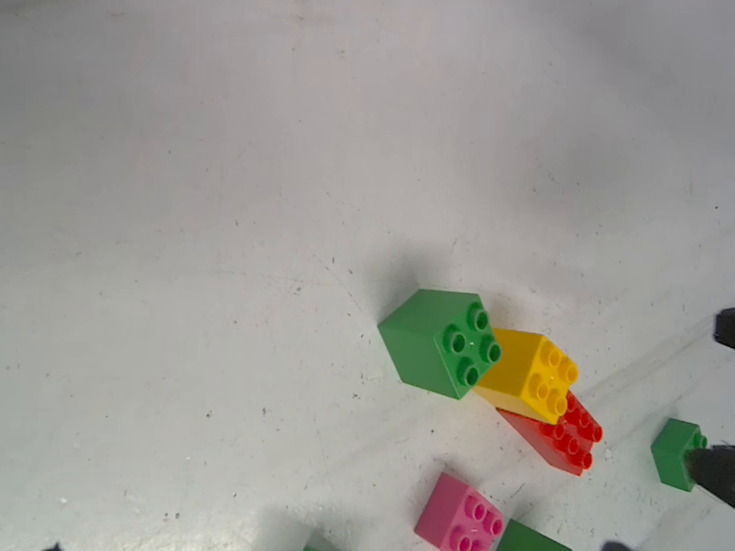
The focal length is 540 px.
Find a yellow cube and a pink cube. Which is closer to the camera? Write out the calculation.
Yellow cube: at (527, 384), depth ≈ 23.3 cm
Pink cube: at (462, 522), depth ≈ 26.2 cm
Depths: 23.3 < 26.2
Closer to the camera: yellow cube
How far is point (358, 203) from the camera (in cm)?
25.0
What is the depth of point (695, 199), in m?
0.415
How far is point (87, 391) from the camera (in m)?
0.191
